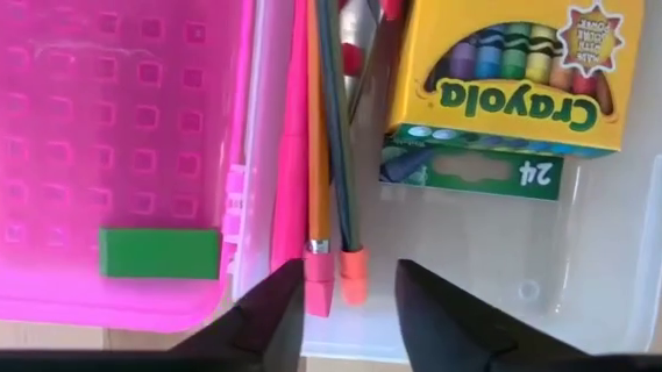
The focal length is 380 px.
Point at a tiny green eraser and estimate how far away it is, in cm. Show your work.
Location: (142, 251)
Opposite edges: (158, 276), (159, 229)
Apparent size = sqrt((159 - 158)**2 + (276 - 229)**2) = 47 px
Physical size ~ 1.9 cm
Depth = focal length * physical size / apparent size = 380 * 1.9 / 47 = 15.4 cm
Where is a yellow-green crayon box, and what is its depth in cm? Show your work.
Location: (514, 71)
Opposite edges: (399, 64), (632, 79)
Apparent size = sqrt((632 - 399)**2 + (79 - 64)**2) = 233 px
Physical size ~ 7.1 cm
Depth = focal length * physical size / apparent size = 380 * 7.1 / 233 = 11.6 cm
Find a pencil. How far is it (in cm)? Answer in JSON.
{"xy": [318, 256], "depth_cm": 13.0}
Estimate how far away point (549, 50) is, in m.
0.114
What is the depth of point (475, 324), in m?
0.068
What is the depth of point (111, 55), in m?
0.148
